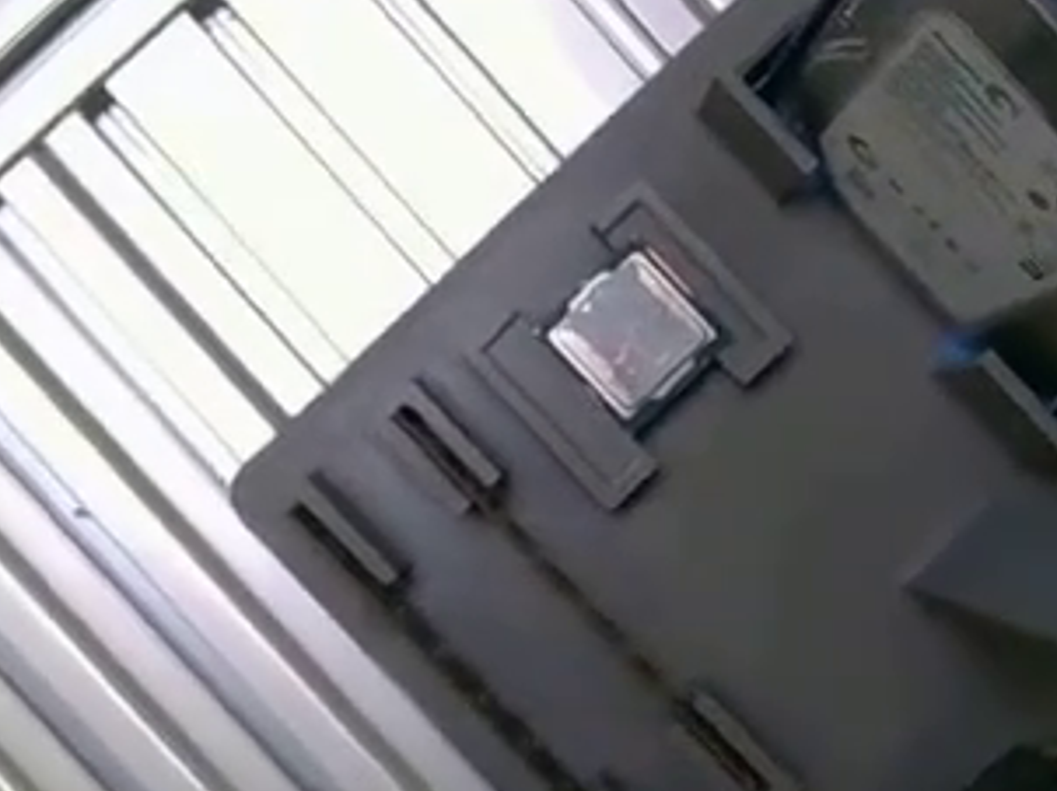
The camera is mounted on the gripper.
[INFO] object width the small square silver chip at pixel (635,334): 3 cm.
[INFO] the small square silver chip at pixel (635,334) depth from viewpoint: 35 cm.
